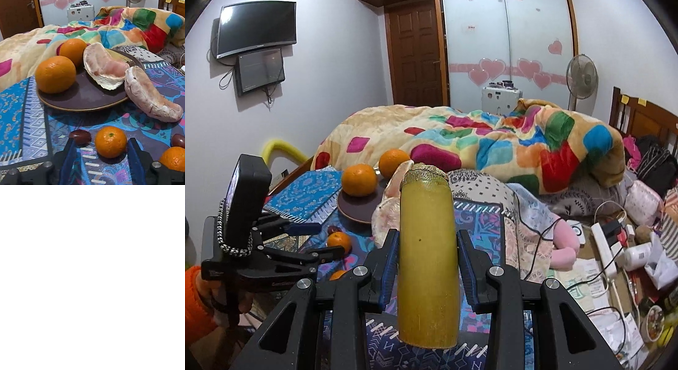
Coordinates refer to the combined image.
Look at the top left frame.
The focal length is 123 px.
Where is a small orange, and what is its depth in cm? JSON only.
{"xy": [110, 141], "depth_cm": 11.3}
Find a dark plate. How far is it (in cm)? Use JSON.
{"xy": [81, 98], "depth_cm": 18.0}
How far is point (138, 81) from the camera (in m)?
0.14
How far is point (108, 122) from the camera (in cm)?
15.6
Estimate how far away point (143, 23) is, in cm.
53.3
